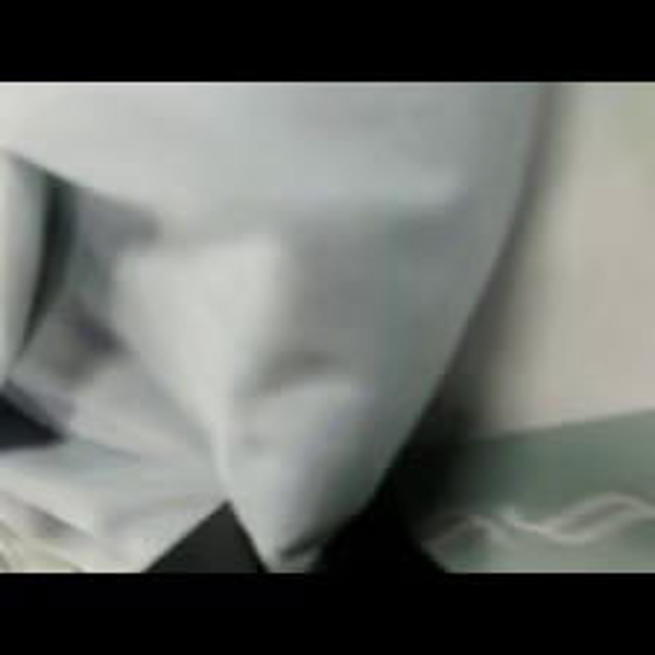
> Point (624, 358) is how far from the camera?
10.9 cm
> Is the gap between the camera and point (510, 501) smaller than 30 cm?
Yes
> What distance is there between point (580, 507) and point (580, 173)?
6.2 cm
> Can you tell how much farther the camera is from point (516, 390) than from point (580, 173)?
2.3 cm
